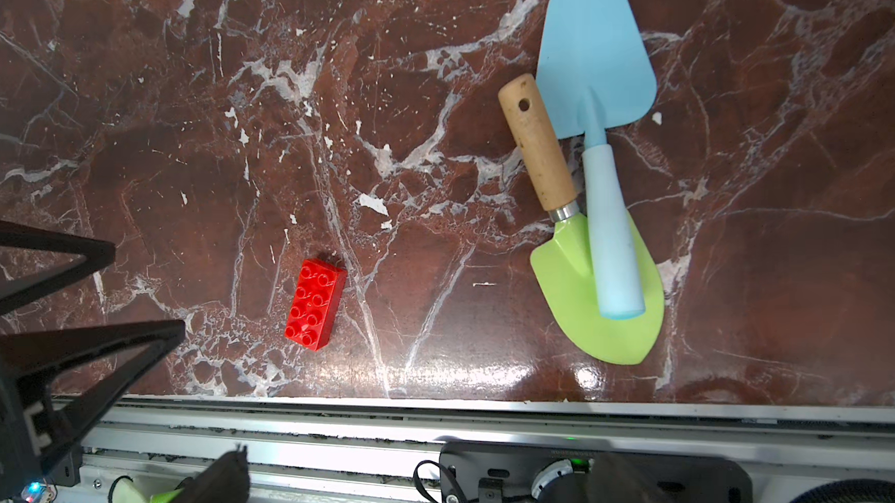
After mirroring the image top-to-bottom, is the green trowel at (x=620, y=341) on the right or left side? Answer: right
Were the wrist camera rolled upside down about its lens axis, would the green trowel show up to the left or right of the red lego at (x=321, y=279)? Answer: left
If you average the pixel positions of the red lego at (x=321, y=279) and the wooden handle, is the result to the left or right of the red lego at (x=321, y=279)? Answer: right
Scanning the photo bottom row first and moving up, which gets encountered later, the wooden handle or the red lego at (x=321, y=279)? Answer: the wooden handle
